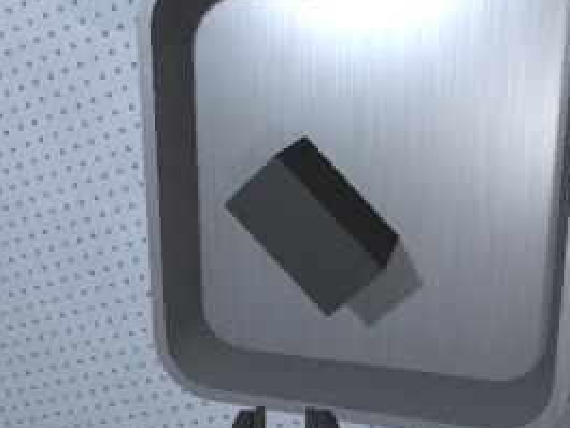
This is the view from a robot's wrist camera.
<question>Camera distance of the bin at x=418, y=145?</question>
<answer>41.0 centimeters</answer>
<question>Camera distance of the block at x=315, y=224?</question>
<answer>37.3 centimeters</answer>
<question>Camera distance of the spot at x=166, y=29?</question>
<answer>39.7 centimeters</answer>
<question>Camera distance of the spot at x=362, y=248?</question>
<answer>36.9 centimeters</answer>
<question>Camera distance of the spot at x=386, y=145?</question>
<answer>41.5 centimeters</answer>
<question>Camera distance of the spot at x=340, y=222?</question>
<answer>37.2 centimeters</answer>
